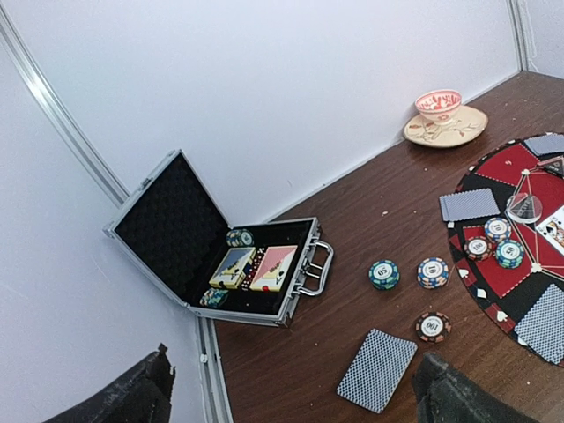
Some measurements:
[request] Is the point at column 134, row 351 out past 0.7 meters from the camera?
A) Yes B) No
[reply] B)
